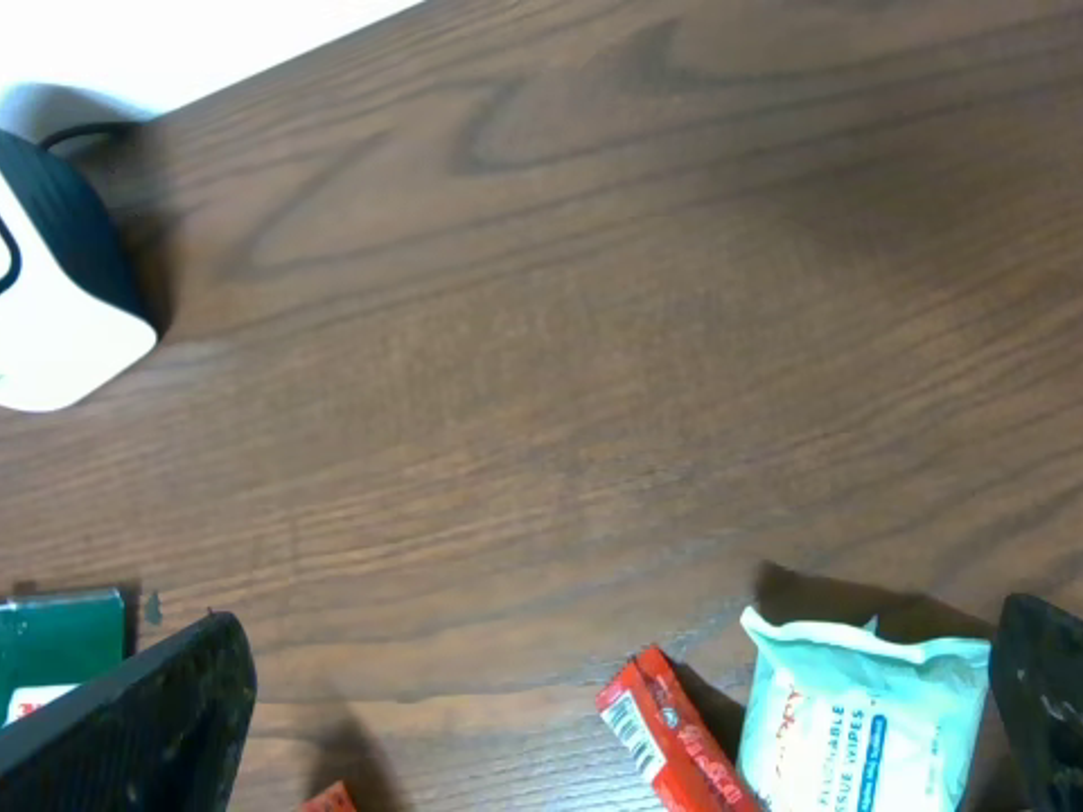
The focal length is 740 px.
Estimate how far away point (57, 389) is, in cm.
37.3
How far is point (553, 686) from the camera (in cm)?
29.6
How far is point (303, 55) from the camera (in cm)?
38.3
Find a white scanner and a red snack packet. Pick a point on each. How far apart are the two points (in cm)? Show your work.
White scanner: pixel (19, 316), depth ≈ 32.8 cm
Red snack packet: pixel (646, 709), depth ≈ 27.2 cm
Gap in the image plane ≈ 32.0 cm
Depth gap = 32.8 - 27.2 = 5.6 cm
Distance = √(gap in the image plane² + depth gap²) = √(32.0² + 5.6²) = 32.5 cm
